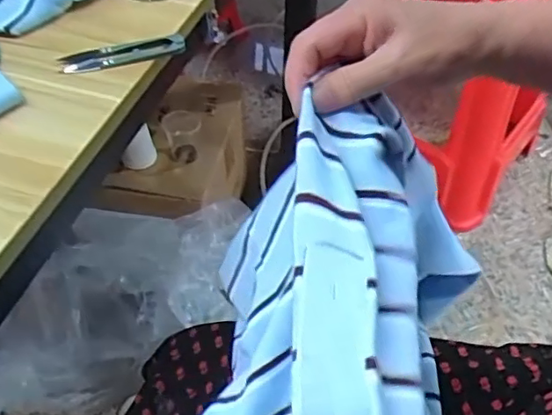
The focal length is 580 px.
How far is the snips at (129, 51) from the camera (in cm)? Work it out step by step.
Edges: (61, 66), (186, 43)
Real span ≈ 10.5 cm
Apparent span = √((186 − 61)² + (66 − 43)²) = 127 px
Distance = focal length × real span ÷ apparent span = 580 × 10.5 ÷ 127 = 48.0 cm
